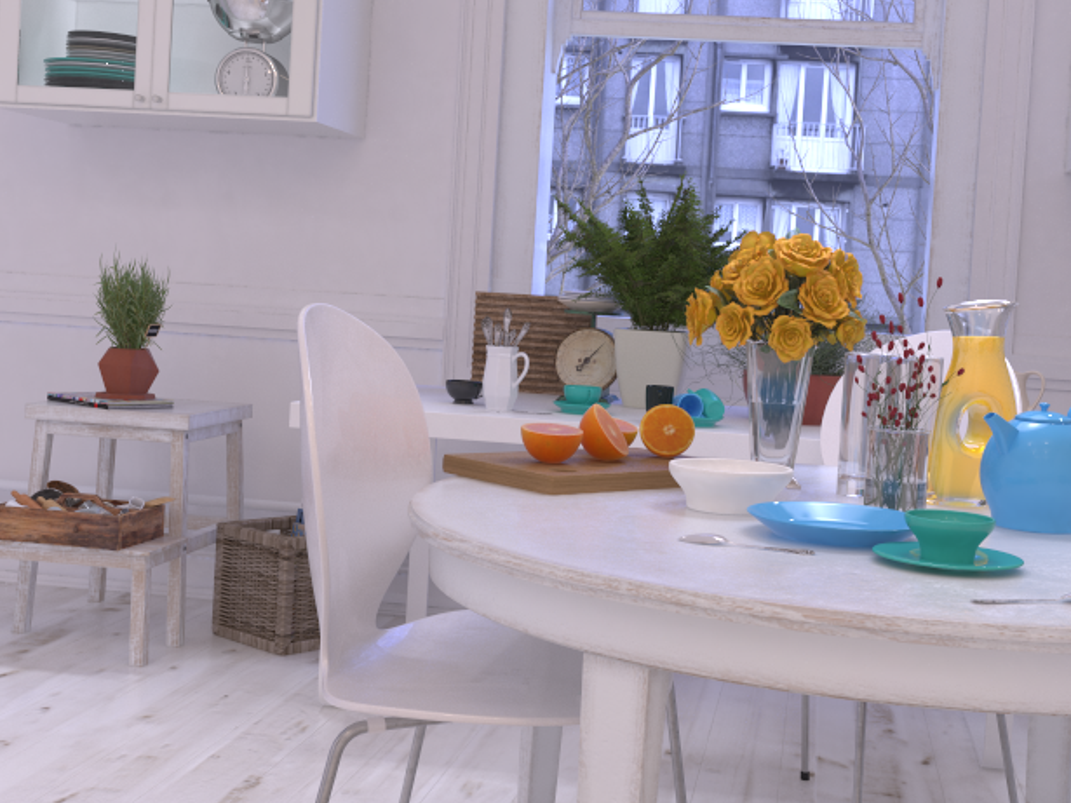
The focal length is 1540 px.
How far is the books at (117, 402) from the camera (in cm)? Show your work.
Edge pixels: (46, 399), (173, 404)
Actual span ≈ 30.2 cm
Span in pixels = √((173 - 46)² + (404 - 399)²) = 127 px
Distance = focal length × actual span / span in pixels = 1540 × 30.2 / 127 = 366.2 cm
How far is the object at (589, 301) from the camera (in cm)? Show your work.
Edge pixels: (557, 299), (620, 306)
Actual span ≈ 14.7 cm
Span in pixels = √((620 - 557)² + (306 - 299)²) = 63 px
Distance = focal length × actual span / span in pixels = 1540 × 14.7 / 63 = 359.3 cm
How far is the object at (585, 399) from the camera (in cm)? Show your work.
Edge pixels: (556, 398), (610, 403)
Actual span ≈ 11.1 cm
Span in pixels = √((610 - 556)² + (403 - 398)²) = 54 px
Distance = focal length × actual span / span in pixels = 1540 × 11.1 / 54 = 316.6 cm
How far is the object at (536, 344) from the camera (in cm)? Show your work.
Edge pixels: (473, 326), (594, 326)
Actual span ≈ 29.2 cm
Span in pixels = 594 - 473 = 121 px
Distance = focal length × actual span / span in pixels = 1540 × 29.2 / 121 = 371.6 cm
